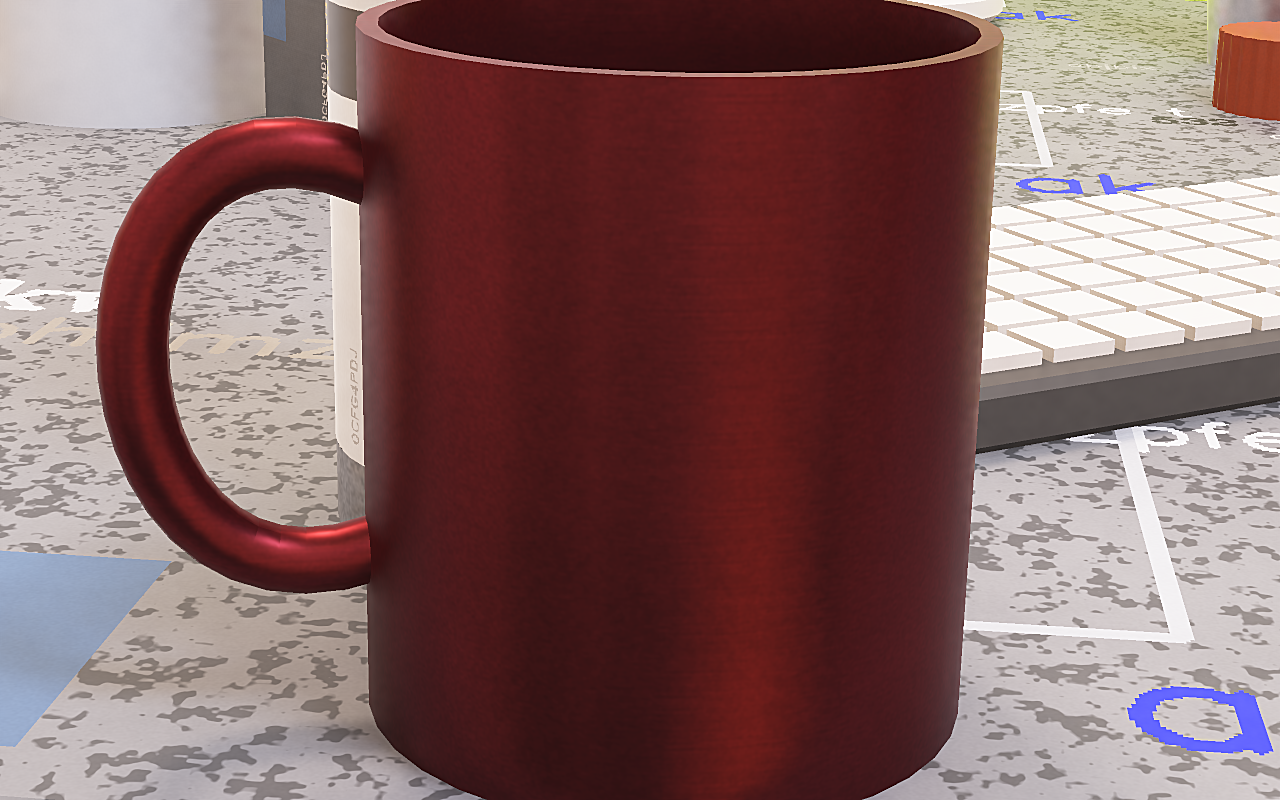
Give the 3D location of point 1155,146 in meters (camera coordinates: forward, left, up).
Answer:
(0.755, -0.174, 0.085)

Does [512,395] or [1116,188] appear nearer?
[512,395]

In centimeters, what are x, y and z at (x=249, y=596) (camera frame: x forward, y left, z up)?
(37.3, 6.5, -3.3)

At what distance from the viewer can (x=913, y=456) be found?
0.298 metres

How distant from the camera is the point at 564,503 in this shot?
11.34 inches

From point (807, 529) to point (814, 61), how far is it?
91mm

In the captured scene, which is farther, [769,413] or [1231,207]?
[1231,207]

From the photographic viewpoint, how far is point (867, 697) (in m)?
0.304

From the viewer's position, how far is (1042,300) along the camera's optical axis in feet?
1.632

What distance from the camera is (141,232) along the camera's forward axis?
0.994 ft

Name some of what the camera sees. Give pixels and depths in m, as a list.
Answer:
- mug [627,385]: 0.281 m

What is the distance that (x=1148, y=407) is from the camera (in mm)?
465

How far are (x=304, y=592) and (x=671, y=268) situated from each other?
0.274 feet

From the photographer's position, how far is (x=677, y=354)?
28.0 cm

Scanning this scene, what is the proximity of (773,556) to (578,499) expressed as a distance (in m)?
0.026

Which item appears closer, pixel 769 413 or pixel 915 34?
pixel 769 413

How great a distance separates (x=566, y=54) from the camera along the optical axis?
351mm

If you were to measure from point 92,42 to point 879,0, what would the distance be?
1.516 ft
